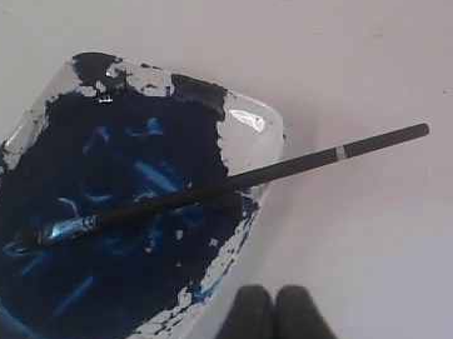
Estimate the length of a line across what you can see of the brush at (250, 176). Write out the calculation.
Physical size: about 31.4 cm
Opposite edges: (14, 244), (427, 126)
Size in the image = sqrt((427 - 14)^2 + (244 - 126)^2) = 430 px
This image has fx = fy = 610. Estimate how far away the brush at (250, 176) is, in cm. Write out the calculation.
Depth = focal length * physical size / size in the image = 610 * 31.4 / 430 = 44.5 cm
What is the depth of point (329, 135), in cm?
46.0
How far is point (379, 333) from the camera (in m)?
0.371
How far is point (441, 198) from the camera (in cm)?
40.9
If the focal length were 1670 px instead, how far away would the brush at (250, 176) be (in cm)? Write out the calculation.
Depth = focal length * physical size / size in the image = 1670 * 31.4 / 430 = 121.9 cm
